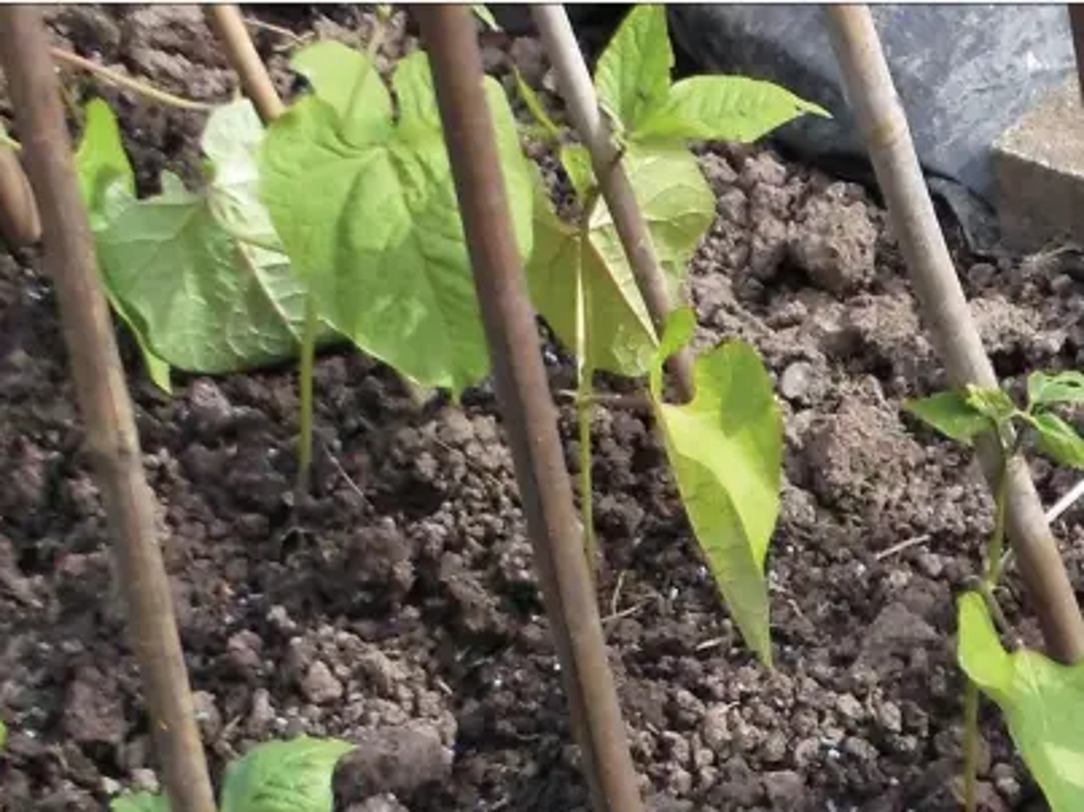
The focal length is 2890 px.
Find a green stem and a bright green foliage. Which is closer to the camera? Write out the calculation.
Green stem: at (305, 396), depth ≈ 107.7 cm
Bright green foliage: at (385, 213), depth ≈ 89.7 cm
Depths: 89.7 < 107.7
Answer: bright green foliage
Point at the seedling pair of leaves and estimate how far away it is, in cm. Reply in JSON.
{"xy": [305, 232], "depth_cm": 90.8}
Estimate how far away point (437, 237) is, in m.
0.89
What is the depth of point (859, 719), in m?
1.03
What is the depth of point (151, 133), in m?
1.26
